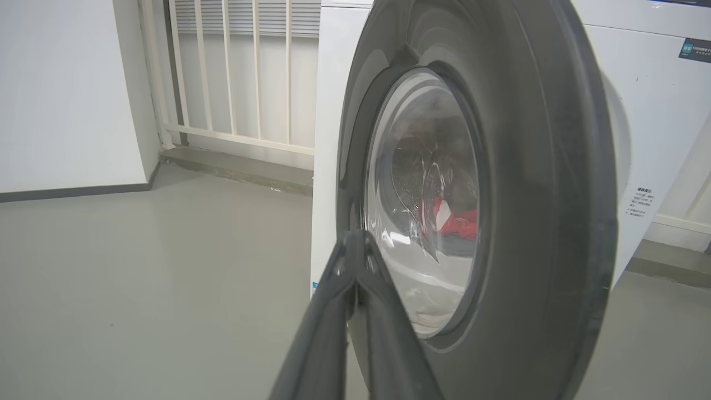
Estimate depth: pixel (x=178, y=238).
Estimated at 107.2 cm.

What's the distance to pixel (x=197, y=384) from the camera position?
Pixel (x=197, y=384) sits about 56.8 cm away.

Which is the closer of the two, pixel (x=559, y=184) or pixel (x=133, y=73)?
Pixel (x=559, y=184), I think.

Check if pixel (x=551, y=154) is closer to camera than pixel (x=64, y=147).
yes

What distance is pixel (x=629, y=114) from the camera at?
The depth is 37.0 cm.

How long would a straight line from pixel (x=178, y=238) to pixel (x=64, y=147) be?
81.7 cm or so.

